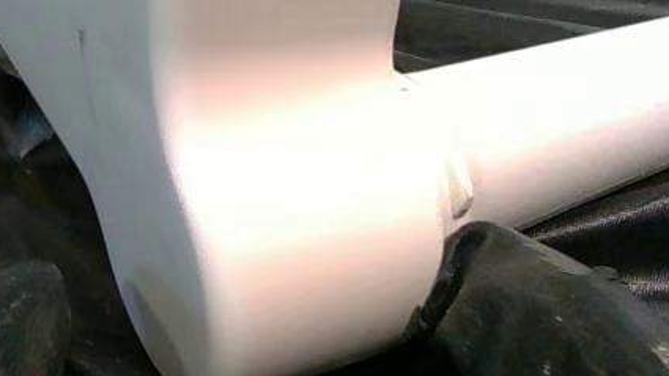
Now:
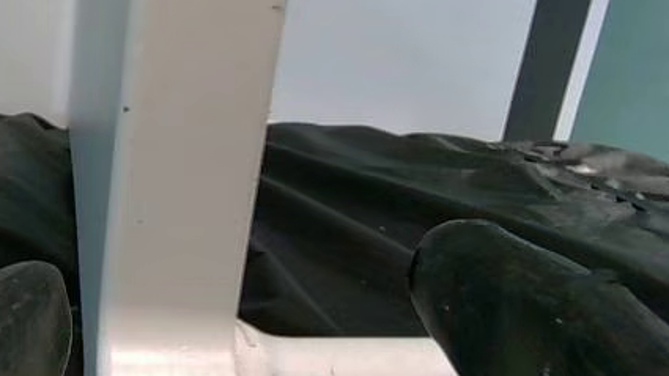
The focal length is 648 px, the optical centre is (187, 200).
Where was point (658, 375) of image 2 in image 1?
on the gripper
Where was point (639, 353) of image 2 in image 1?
on the gripper
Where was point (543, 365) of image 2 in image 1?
on the gripper
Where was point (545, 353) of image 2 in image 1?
on the gripper
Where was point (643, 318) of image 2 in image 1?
on the gripper
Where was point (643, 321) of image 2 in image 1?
on the gripper
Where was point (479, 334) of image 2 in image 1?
on the gripper
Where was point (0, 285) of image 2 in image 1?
on the gripper
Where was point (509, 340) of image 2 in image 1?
on the gripper
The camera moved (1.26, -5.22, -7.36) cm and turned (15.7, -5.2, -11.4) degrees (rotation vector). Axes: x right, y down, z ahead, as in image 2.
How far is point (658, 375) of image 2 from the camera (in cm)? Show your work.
In image 1: it moves with the camera, so can't triangulate
Depth by eye ≈ 6.2 cm
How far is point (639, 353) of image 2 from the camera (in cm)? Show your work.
In image 1: it moves with the camera, so can't triangulate
Depth by eye ≈ 6.4 cm
